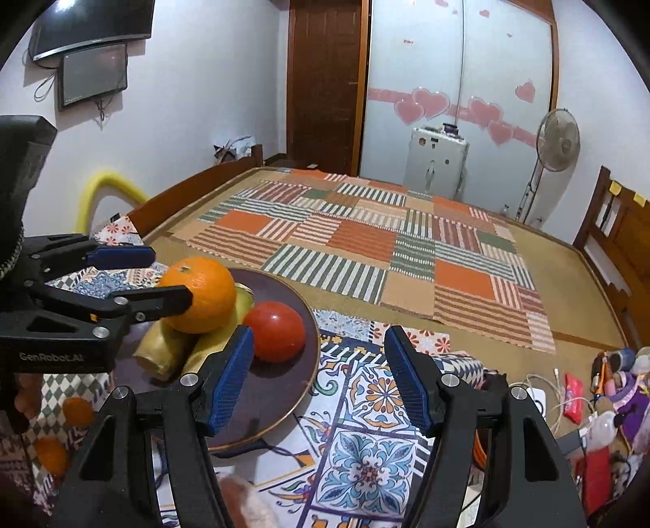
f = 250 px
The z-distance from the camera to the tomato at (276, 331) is 177 mm.
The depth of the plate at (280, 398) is 162 mm.
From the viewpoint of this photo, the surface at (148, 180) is 1215 mm away.
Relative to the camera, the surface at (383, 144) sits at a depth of 1747 mm.
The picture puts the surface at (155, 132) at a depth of 1125 mm.
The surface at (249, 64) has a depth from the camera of 1637 mm.
